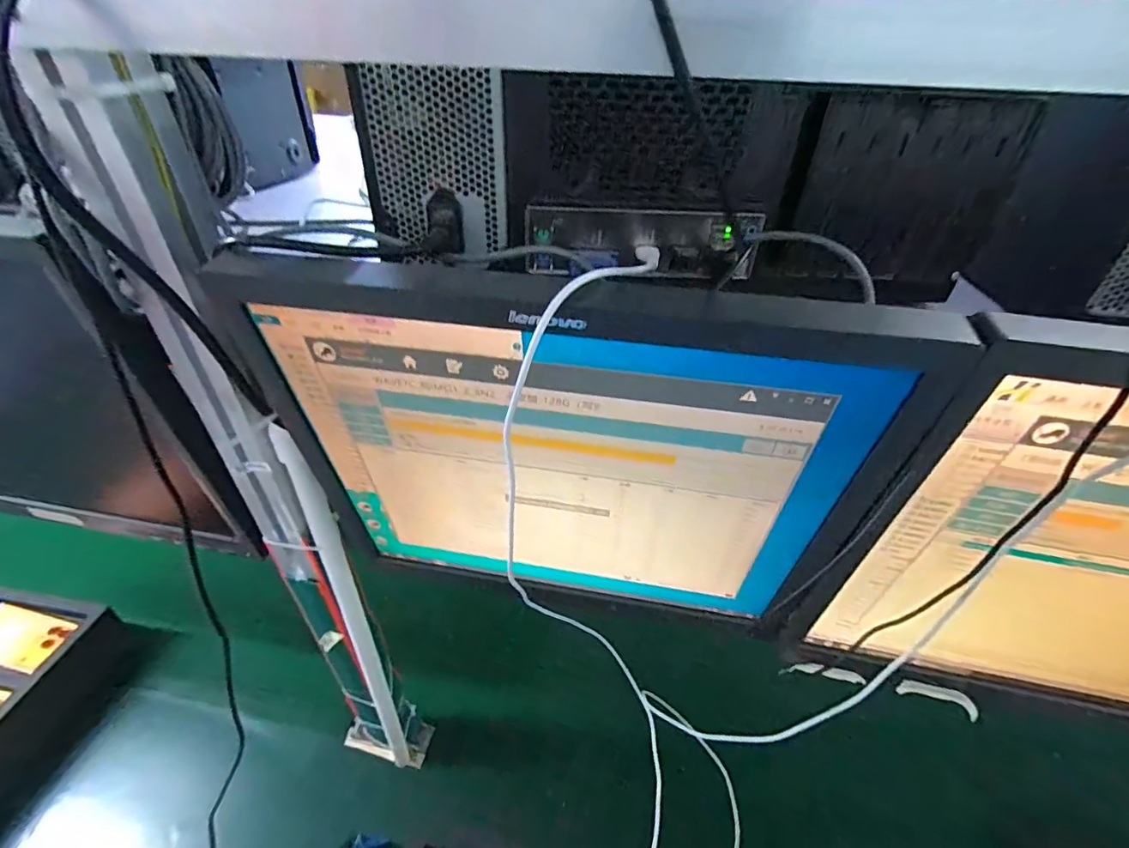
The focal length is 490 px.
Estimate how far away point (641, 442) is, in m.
0.300
